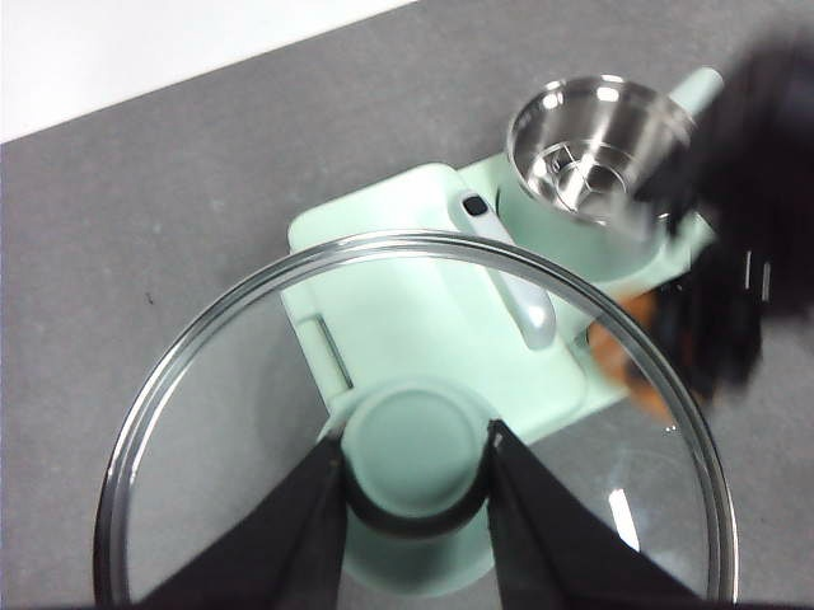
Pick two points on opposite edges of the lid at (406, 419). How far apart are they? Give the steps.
Real span ~ 15.5 cm
Endpoints: (127, 419), (701, 419)
Apparent span = 701 - 127 = 574 px
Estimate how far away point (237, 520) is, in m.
0.465
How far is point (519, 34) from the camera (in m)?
0.730
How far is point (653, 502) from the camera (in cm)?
47.3
